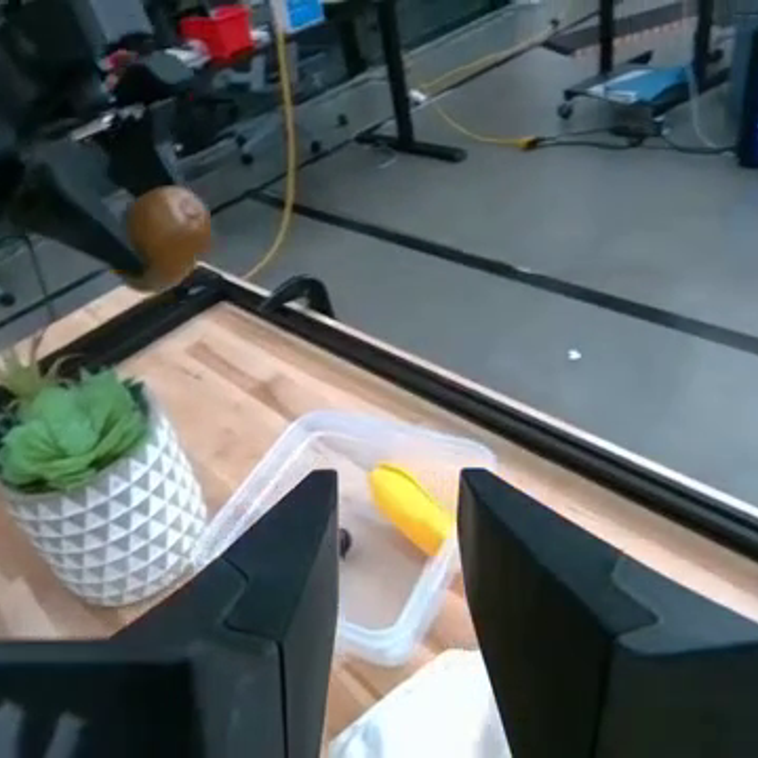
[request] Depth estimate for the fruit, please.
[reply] roughly 0.40 m
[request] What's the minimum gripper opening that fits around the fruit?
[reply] roughly 0.05 m
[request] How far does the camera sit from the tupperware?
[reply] roughly 0.54 m
